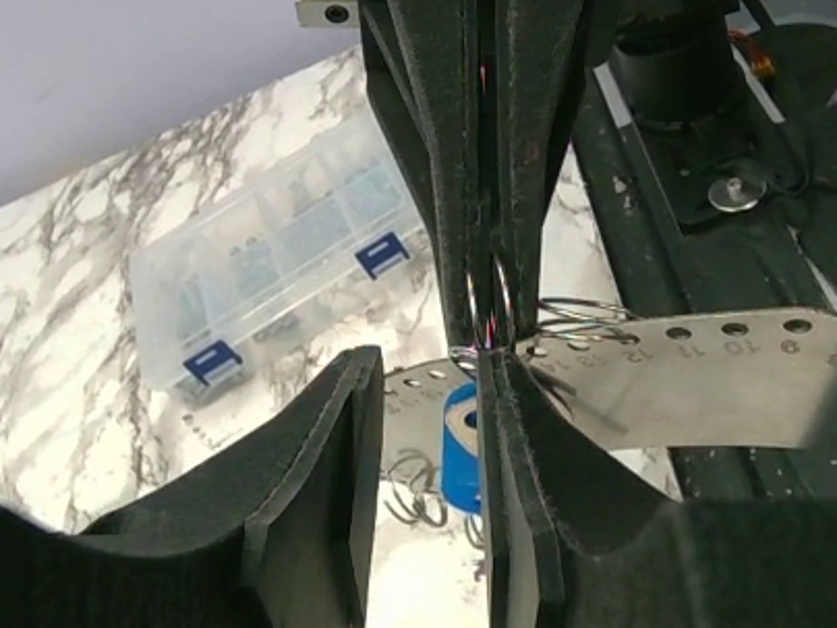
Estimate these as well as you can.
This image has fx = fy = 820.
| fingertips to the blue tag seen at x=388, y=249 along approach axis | 23 cm. |
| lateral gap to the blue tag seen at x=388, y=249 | 4 cm left. |
